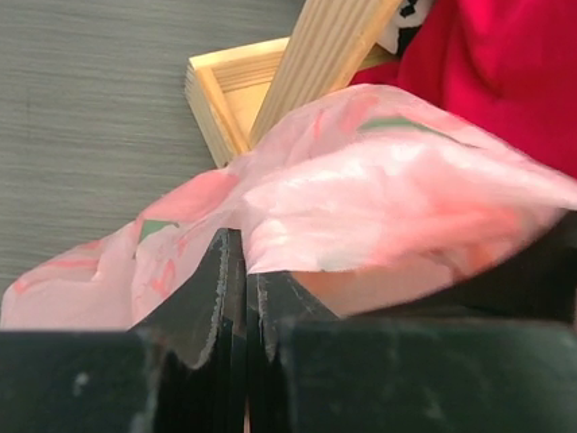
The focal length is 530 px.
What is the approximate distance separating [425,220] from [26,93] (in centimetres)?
40.6

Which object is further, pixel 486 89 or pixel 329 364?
pixel 486 89

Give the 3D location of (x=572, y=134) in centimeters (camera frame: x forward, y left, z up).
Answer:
(43.0, -22.6, 6.6)

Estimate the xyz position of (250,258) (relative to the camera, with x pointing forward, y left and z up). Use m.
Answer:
(0.123, 0.009, -0.009)

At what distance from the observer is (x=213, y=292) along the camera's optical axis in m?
0.099

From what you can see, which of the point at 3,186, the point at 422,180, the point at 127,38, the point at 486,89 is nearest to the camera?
the point at 422,180

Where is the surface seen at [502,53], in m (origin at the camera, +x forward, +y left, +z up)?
(0.425, -0.171, 0.131)

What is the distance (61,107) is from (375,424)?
0.491m

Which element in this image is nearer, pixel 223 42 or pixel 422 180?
pixel 422 180

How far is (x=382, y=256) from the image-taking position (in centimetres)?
17.8

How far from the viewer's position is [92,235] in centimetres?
42.2

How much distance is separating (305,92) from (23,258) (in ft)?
0.832

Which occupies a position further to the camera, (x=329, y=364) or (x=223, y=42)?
(x=223, y=42)

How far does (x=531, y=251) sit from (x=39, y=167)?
38.9 cm

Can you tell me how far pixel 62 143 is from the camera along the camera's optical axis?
44.8cm

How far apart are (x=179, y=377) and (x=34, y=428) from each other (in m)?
0.013

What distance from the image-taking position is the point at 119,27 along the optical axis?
1.688 ft

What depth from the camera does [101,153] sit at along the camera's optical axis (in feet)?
1.490

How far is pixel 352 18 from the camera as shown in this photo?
259mm

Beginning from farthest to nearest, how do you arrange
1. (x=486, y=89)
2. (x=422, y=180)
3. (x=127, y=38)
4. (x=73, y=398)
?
1. (x=127, y=38)
2. (x=486, y=89)
3. (x=422, y=180)
4. (x=73, y=398)

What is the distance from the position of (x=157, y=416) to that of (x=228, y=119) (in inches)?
16.46

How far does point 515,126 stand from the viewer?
0.464m

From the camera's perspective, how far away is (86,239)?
0.419m
